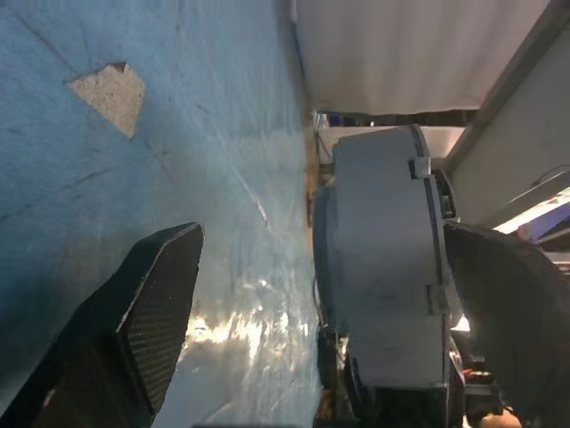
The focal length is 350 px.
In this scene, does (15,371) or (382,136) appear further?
(382,136)

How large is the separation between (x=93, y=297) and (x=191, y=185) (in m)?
0.107

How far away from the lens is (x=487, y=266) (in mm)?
81

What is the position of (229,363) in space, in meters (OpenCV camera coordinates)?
(-0.033, 0.091, 0.215)

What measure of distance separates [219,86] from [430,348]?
7.21 inches

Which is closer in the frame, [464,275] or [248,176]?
[464,275]

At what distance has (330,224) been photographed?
0.364 feet

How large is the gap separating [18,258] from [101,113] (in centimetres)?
5.0

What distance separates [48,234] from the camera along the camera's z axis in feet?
0.275

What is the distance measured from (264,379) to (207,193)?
0.637ft

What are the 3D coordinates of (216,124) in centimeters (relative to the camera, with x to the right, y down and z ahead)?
(-3.9, -5.5, 20.8)

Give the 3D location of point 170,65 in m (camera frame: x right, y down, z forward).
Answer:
(-0.049, -0.066, 0.150)

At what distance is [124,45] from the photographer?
0.117 m

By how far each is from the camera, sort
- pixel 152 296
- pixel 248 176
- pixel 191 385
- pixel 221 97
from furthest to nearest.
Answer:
pixel 248 176 > pixel 221 97 > pixel 191 385 > pixel 152 296

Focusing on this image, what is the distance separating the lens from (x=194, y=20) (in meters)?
0.180

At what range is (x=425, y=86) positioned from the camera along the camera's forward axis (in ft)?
2.835

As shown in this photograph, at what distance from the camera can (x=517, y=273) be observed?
70 millimetres

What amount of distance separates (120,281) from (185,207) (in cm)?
9.3

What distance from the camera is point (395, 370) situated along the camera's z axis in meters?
0.127

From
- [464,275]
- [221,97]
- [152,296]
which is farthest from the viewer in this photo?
[221,97]

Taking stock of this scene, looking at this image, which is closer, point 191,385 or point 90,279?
point 90,279

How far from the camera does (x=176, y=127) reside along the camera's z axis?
0.154 m
